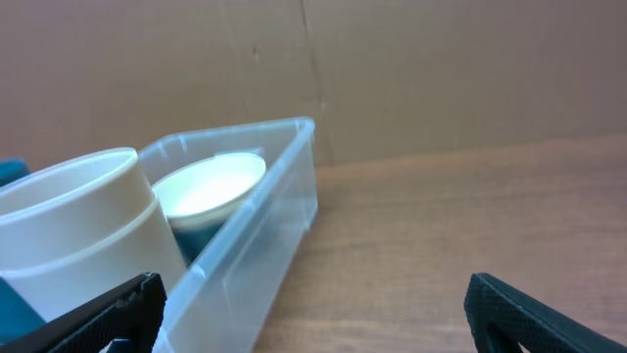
Q1. How much distance separates the camera from the surface at (449,109)? Roughly is fine. Answer in a sentence.
A1. The camera is 0.55 m from the surface at (449,109).

Q2. how about the surface at (579,256), is it farther than 0.2 m from the camera
True or false?
A2. true

Q3. camera distance: the surface at (495,111) less than the surface at (504,266)? True or false?
A3. false

